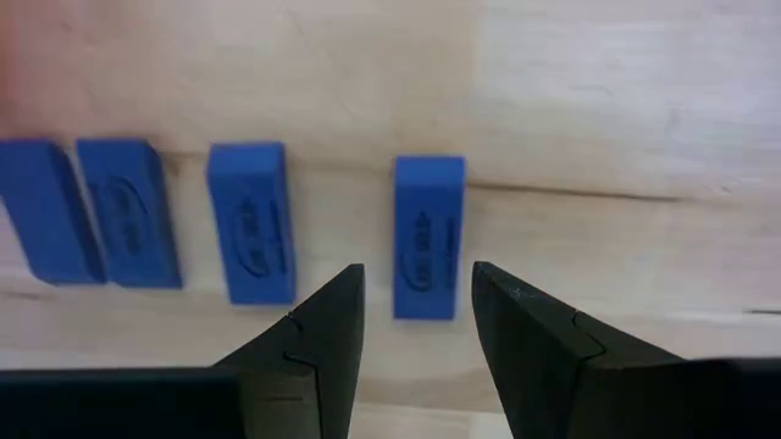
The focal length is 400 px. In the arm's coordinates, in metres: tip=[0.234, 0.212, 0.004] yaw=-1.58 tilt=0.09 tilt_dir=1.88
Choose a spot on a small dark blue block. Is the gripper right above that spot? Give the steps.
Small dark blue block: at (120, 160)
Where the gripper would land: (426, 266)
Gap right in the picture ≈ -0.087 m
Gap up in the picture ≈ 0.032 m
Picture right, in the arm's axes = (cos(yaw), sin(yaw)) = (cos(-1.58), sin(-1.58)) = (-0.009, -1.000)
Picture up, in the arm's axes = (-sin(yaw), cos(yaw)) = (1.000, -0.009)
Move = gap right × picture right + gap up × picture up = -0.087 × (-0.009, -1.000) + 0.032 × (1.000, -0.009) = (0.033, 0.087) m
Target = tip + move = (0.234, 0.212) + (0.033, 0.087) = (0.267, 0.299) m
Distance to move = √(0.033² + 0.087²) = 0.093 m
Lined up (within 0.02 m)? 0.093 ≥ 0.02, so no
